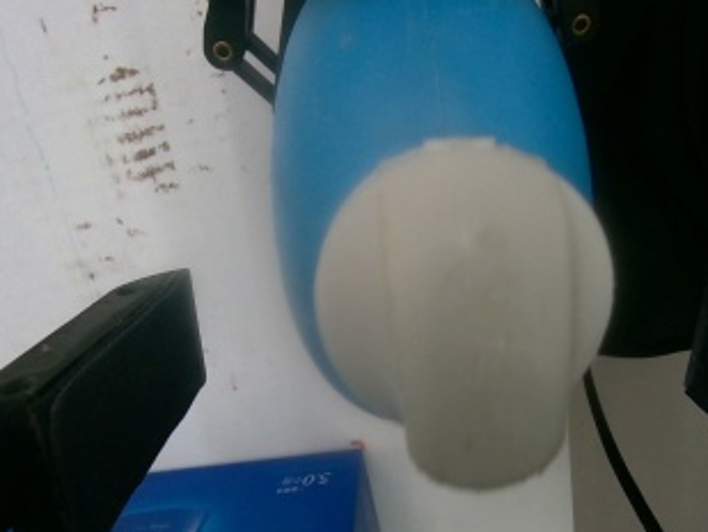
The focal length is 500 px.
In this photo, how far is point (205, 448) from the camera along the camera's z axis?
356mm

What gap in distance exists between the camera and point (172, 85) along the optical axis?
0.294 metres

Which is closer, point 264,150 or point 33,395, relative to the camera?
point 33,395

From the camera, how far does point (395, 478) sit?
1.151ft

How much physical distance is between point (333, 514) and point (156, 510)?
11.8 centimetres

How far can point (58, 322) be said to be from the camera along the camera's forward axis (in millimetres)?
340

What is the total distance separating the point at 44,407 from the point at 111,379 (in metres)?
0.014

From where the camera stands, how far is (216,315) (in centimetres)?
32.9

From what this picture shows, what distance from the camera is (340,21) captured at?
0.239 feet

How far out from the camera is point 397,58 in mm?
67

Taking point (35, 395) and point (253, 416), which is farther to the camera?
point (253, 416)

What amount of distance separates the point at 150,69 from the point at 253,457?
258mm

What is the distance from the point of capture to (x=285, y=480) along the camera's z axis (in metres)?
0.327

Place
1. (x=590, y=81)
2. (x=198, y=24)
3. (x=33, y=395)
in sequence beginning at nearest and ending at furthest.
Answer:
(x=33, y=395), (x=198, y=24), (x=590, y=81)

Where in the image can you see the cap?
(463, 329)

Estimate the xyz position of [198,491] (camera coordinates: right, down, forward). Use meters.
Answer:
(-0.102, 0.149, 0.334)

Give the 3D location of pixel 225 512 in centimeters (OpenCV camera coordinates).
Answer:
(-7.8, 15.0, 30.8)

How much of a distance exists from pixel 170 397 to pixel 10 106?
28.6cm
